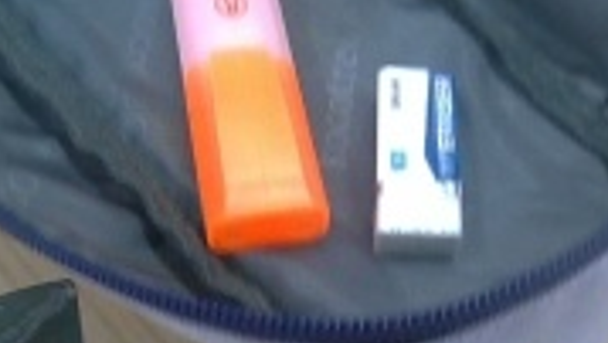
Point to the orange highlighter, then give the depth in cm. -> <246, 76>, 16.1 centimeters
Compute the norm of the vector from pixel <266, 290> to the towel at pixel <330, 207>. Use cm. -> Not in frame.
